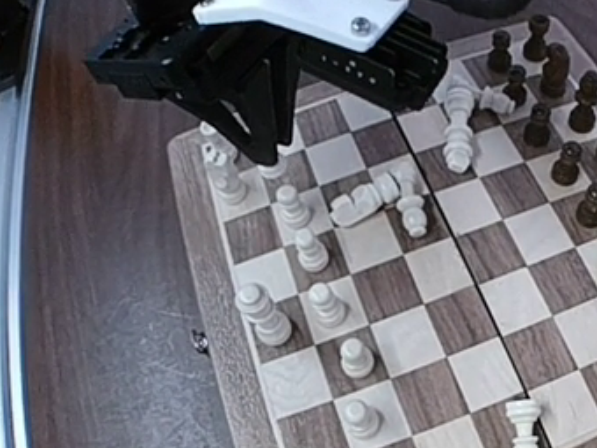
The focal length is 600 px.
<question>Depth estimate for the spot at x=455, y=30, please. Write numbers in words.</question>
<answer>forty-three centimetres</answer>
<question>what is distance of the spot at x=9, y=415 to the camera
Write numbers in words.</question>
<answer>thirty-four centimetres</answer>
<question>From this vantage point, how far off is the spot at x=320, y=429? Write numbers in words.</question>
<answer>twenty-eight centimetres</answer>
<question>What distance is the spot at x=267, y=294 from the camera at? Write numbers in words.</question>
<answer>thirty-one centimetres</answer>
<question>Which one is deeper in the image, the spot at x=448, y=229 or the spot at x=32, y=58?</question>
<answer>the spot at x=32, y=58</answer>
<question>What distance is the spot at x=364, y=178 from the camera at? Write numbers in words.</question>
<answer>thirty-four centimetres</answer>
